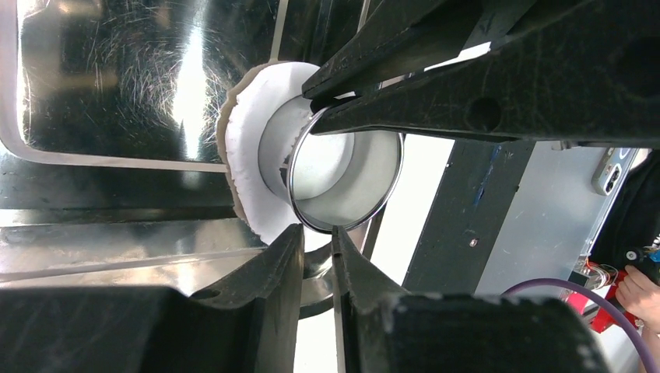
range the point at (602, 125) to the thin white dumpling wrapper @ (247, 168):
12.3 centimetres
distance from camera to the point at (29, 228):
11.5 centimetres
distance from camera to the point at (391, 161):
16.8 centimetres
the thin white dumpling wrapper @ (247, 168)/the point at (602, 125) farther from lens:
the thin white dumpling wrapper @ (247, 168)
